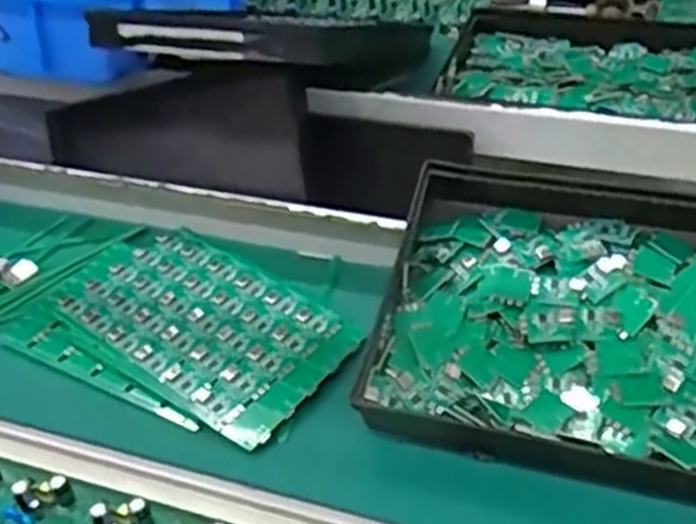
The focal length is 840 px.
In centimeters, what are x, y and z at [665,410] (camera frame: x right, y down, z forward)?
(15.9, 7.4, 41.8)

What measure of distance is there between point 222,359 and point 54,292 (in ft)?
0.494

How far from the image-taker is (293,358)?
49.2 cm

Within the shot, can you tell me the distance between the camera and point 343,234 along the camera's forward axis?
559mm

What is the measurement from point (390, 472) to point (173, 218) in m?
0.259

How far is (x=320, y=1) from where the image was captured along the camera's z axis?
3.088ft

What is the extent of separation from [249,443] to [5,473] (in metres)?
0.135

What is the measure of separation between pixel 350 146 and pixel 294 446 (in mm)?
315

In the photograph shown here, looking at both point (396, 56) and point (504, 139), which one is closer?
point (504, 139)

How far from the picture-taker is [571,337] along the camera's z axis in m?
0.447

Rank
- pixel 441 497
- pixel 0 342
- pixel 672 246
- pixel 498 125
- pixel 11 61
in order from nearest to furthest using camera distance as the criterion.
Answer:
pixel 441 497 < pixel 672 246 < pixel 0 342 < pixel 498 125 < pixel 11 61

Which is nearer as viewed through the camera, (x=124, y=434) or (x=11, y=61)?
(x=124, y=434)

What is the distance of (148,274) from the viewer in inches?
22.00

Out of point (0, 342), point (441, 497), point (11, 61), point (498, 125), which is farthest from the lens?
point (11, 61)

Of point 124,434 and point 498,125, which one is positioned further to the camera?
point 498,125

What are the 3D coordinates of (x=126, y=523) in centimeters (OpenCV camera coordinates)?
(-11.3, 13.3, 42.8)

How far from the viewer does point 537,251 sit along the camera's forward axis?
48.5 cm

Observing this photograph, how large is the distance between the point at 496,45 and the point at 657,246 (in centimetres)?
35.1

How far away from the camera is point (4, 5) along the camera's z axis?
2.184 ft

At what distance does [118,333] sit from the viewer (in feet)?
1.692

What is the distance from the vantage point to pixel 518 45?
774mm

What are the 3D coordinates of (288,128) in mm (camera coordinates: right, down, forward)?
(-50, -111, 700)

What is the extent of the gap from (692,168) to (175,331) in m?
0.390
